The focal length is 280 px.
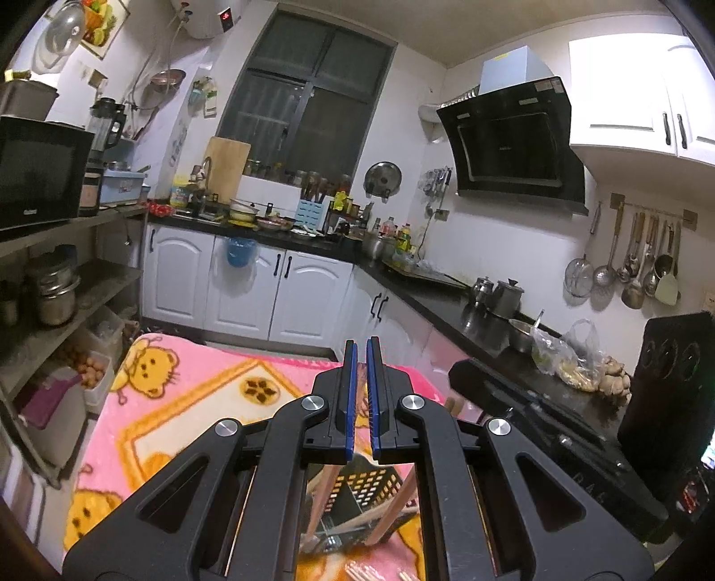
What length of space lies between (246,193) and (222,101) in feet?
2.511

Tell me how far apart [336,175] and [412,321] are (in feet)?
4.798

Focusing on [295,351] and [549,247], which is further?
[295,351]

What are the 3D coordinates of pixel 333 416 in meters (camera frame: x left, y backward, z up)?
(0.007, -0.074, -0.039)

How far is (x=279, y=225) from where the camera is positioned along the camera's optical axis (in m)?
1.681

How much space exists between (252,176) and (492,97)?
5.376 ft

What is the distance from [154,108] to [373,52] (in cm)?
187.0

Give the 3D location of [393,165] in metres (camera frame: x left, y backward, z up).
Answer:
(-0.282, -2.012, 0.934)

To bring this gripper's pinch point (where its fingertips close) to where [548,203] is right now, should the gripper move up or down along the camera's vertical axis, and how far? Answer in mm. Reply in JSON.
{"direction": "up", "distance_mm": 400}

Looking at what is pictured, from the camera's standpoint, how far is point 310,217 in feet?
6.481

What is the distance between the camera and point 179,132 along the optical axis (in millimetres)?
1371

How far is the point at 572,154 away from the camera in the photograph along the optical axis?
29.87 inches

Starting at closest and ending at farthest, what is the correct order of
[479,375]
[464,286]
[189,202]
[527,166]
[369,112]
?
[479,375]
[527,166]
[464,286]
[189,202]
[369,112]

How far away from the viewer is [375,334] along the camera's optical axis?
127.7cm

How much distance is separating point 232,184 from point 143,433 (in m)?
1.783

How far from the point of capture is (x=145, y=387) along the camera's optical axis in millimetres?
394

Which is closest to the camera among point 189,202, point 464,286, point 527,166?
point 527,166

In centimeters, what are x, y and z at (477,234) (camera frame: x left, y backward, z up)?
(-70.7, -149.4, 29.5)

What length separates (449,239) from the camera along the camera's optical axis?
172.4 cm

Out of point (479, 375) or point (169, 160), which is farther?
point (169, 160)

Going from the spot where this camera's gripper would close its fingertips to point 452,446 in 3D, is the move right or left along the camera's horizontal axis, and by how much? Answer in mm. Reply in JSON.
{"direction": "right", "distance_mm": 24}

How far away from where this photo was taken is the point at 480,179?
1.370 metres

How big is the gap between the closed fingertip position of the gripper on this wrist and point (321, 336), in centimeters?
163.7

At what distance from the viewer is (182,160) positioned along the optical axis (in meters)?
1.546

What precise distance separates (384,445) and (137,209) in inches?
58.87

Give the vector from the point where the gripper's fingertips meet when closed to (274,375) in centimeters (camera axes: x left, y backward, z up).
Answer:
(19.5, -47.3, -17.8)

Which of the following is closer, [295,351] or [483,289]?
[483,289]
